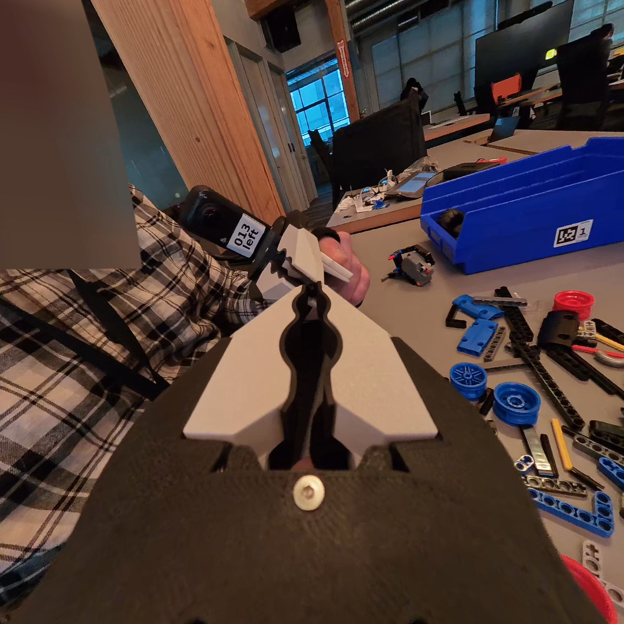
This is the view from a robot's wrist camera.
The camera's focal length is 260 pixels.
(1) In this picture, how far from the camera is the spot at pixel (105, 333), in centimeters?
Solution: 24.4 cm.
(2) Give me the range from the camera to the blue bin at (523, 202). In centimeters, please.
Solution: 33.5 cm.
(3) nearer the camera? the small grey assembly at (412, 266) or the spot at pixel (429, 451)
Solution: The spot at pixel (429, 451).
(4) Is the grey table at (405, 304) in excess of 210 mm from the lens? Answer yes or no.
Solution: Yes.
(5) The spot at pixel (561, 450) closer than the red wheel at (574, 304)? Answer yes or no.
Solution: Yes.
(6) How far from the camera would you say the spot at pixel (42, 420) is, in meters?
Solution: 0.187 m.
